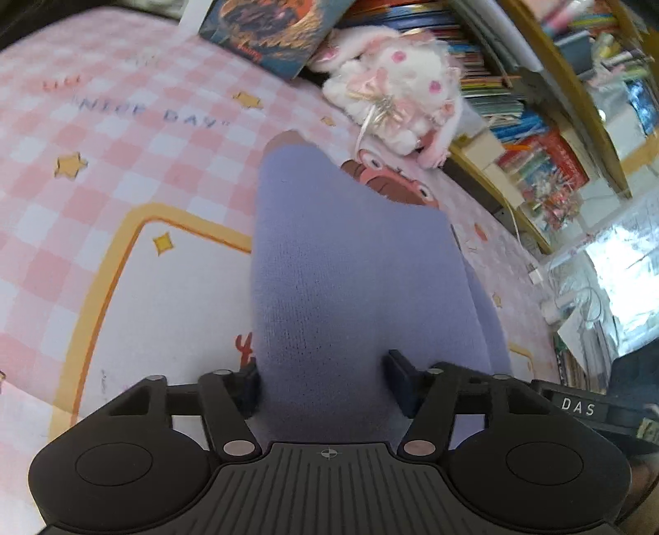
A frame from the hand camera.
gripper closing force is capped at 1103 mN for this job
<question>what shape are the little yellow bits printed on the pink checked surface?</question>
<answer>they're shaped like little stars.</answer>
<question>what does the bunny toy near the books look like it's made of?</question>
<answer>it looks like soft, fluffy plush fabric.</answer>
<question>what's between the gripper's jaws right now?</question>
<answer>a lavender knit piece of fabric, maybe a sock, is between the jaws.</answer>
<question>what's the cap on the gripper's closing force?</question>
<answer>1103 mN</answer>
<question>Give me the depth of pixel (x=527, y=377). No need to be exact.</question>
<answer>35 cm</answer>
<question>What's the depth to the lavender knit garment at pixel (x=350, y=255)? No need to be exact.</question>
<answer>16 cm</answer>
